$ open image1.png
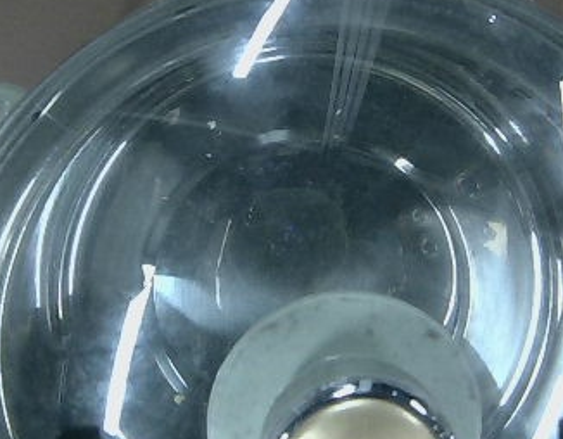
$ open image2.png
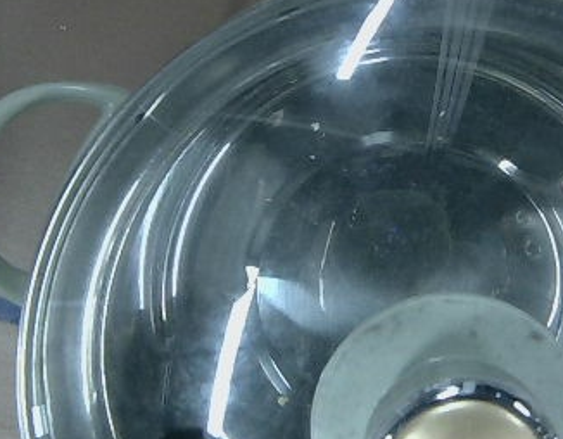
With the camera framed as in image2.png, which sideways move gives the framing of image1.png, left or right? right
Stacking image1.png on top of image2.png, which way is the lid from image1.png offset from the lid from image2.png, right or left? left
